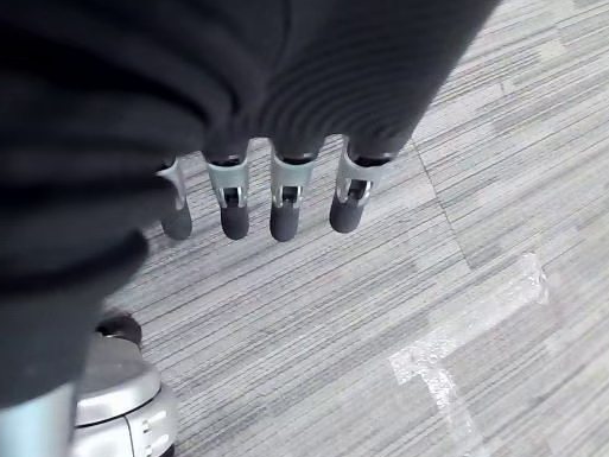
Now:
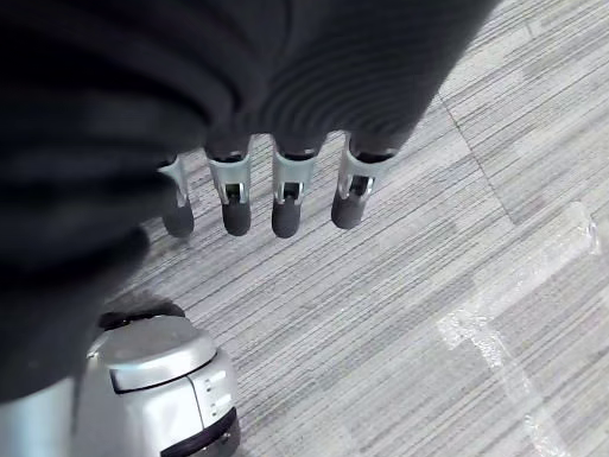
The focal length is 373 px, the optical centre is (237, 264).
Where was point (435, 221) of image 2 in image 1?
[397, 258]
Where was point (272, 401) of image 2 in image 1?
[221, 424]
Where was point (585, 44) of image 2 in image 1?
[552, 105]
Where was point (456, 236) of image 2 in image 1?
[415, 275]
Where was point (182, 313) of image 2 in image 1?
[137, 331]
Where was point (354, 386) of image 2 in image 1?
[305, 414]
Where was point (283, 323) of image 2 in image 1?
[241, 345]
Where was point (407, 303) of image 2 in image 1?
[364, 335]
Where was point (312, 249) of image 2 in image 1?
[277, 275]
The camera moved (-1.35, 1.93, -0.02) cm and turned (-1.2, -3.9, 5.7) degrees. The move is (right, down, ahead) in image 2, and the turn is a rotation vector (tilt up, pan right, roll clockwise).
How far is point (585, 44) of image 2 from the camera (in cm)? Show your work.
Same point in image 1: (552, 105)
Lens distortion: too large to triangulate
Depth by eye ≈ 67.2 cm
